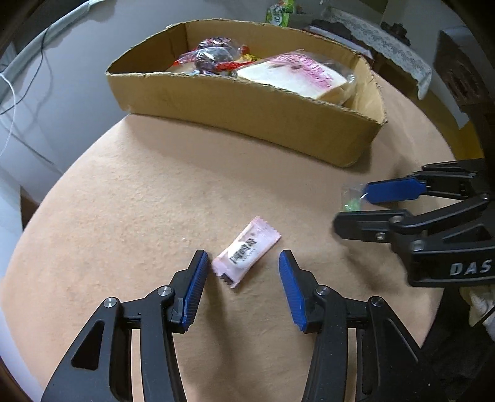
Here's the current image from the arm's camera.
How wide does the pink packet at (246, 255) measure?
2.0 centimeters
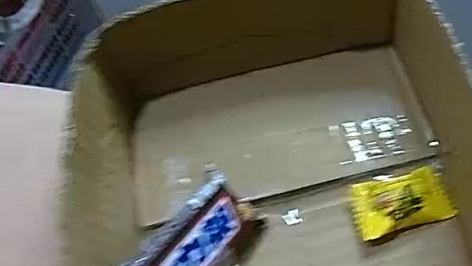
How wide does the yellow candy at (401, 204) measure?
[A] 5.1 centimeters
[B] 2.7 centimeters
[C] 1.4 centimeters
B
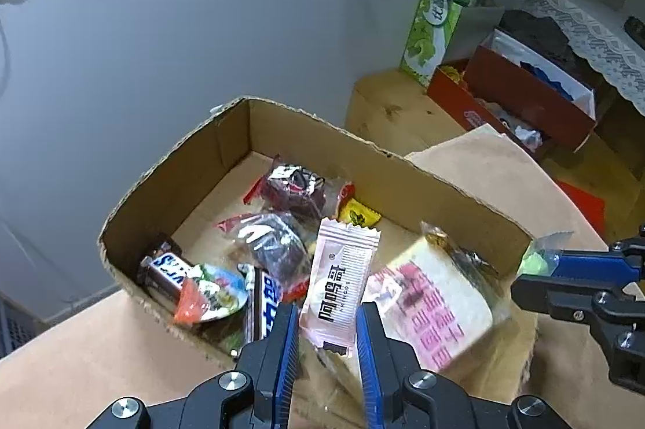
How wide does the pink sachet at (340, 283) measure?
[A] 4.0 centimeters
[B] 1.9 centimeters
B
